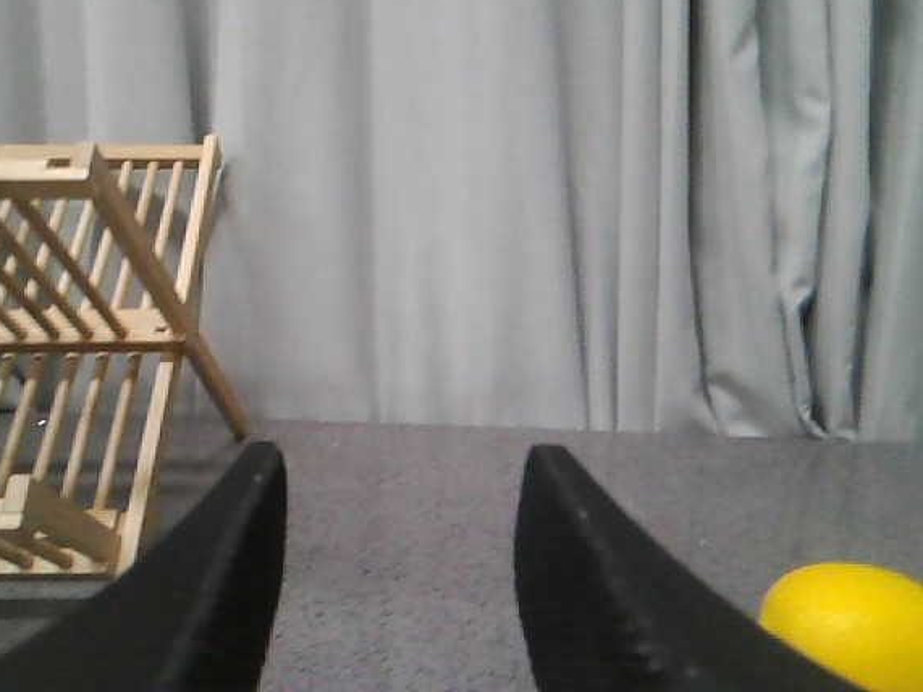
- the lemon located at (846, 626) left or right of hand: Right.
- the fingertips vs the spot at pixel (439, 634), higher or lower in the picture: Higher.
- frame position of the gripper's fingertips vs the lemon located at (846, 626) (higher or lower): Higher.
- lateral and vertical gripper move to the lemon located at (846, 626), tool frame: Right by 188 mm, down by 188 mm.
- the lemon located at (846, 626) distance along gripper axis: 166 mm.
